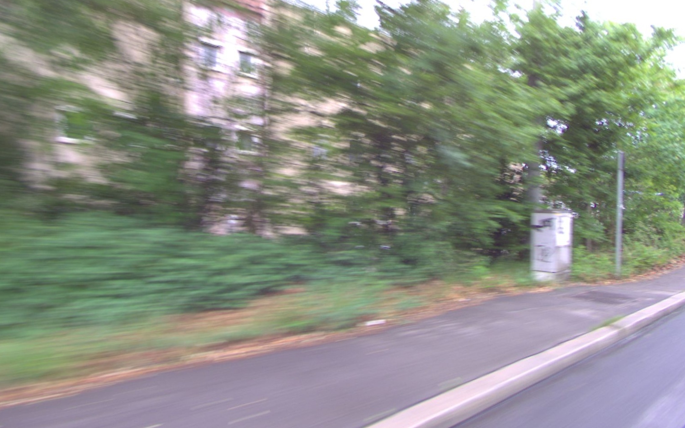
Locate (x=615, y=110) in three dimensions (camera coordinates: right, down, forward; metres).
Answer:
(7.21, -2.65, 12.21)

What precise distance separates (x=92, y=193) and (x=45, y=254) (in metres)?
2.89

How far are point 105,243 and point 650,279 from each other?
11407mm

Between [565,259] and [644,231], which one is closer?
[565,259]

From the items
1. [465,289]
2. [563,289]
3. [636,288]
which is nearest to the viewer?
[465,289]

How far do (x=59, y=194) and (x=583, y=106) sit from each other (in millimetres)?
10946

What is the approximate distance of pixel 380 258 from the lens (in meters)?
7.52

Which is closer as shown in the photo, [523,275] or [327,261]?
[327,261]

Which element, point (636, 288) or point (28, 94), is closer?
point (28, 94)

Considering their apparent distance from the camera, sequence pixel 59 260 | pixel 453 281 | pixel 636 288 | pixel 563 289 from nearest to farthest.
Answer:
pixel 59 260, pixel 453 281, pixel 563 289, pixel 636 288

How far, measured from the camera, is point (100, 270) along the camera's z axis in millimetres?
4692

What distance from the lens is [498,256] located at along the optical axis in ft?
33.8

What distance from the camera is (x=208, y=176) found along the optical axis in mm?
7854

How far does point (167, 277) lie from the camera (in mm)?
4965

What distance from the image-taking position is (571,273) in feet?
32.2

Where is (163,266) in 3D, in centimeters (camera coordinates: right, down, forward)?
(-208, 60, 515)

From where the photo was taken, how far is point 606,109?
10476 mm

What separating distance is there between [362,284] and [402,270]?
76 centimetres

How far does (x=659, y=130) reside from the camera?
16.0 meters

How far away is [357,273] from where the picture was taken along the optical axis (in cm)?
691

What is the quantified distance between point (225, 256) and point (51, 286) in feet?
6.54

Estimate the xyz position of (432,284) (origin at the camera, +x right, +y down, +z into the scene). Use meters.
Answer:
(1.52, 1.14, 7.64)

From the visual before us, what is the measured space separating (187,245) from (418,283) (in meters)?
3.74
